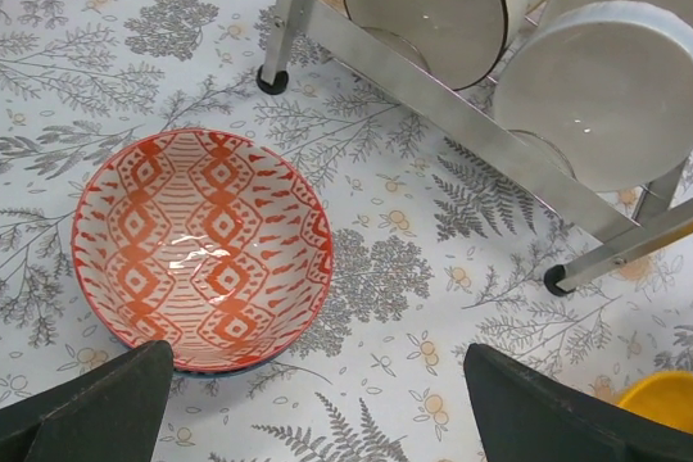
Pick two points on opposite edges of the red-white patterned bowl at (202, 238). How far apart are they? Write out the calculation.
Physical size: about 11.7 cm
Opposite edges: (82, 194), (321, 304)
Size in pixels = sqrt((321 - 82)^2 + (304 - 194)^2) = 263 px
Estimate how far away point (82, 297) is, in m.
0.296
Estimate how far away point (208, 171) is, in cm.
26.2
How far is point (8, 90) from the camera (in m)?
0.323
